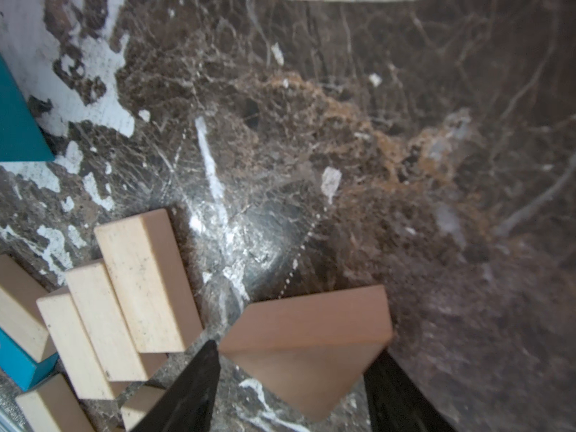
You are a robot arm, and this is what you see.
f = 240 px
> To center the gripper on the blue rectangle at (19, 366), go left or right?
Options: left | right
left
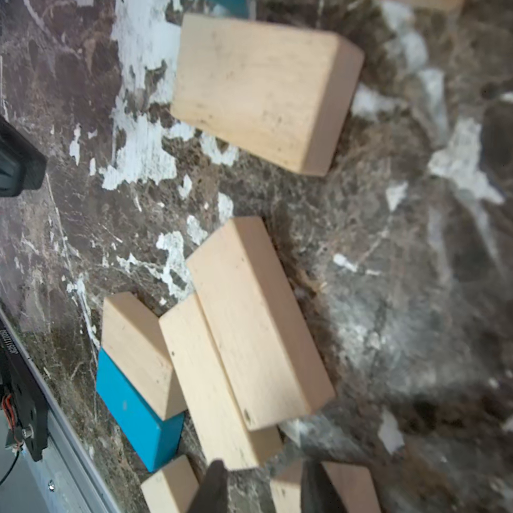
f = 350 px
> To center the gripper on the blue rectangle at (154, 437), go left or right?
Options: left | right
left
